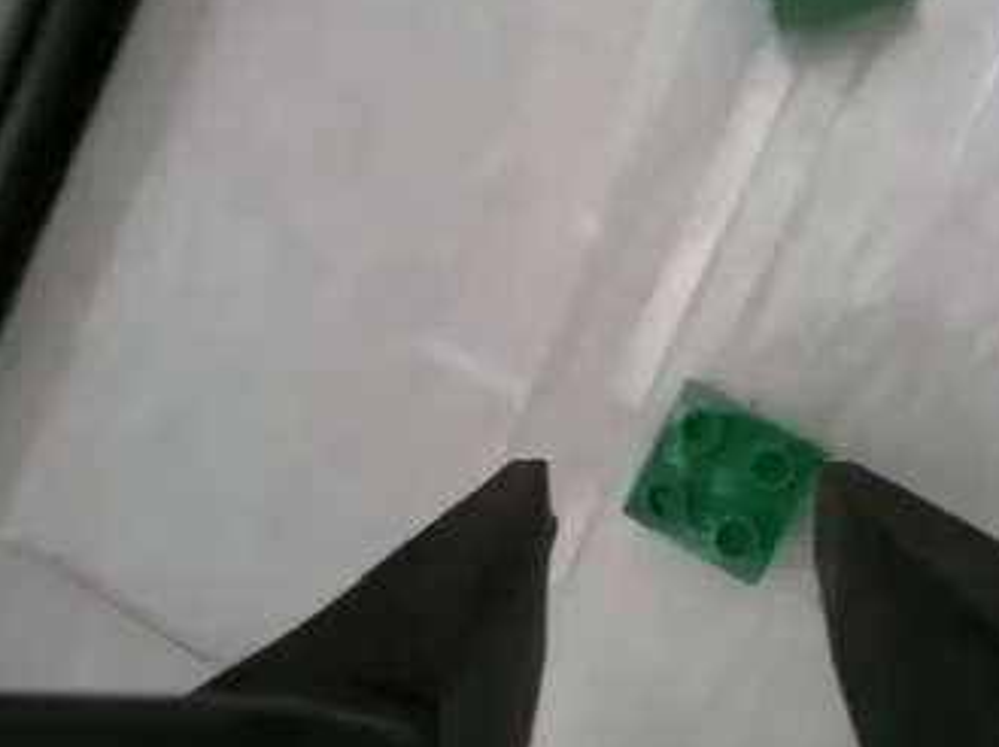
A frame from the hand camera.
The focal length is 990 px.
Quick one: is the small green block at 724,481 under 1 cm wide? (Y/N)
Answer: N
Distance of the small green block at 724,481 from the lens? Round it.
Answer: The depth is 21 cm.
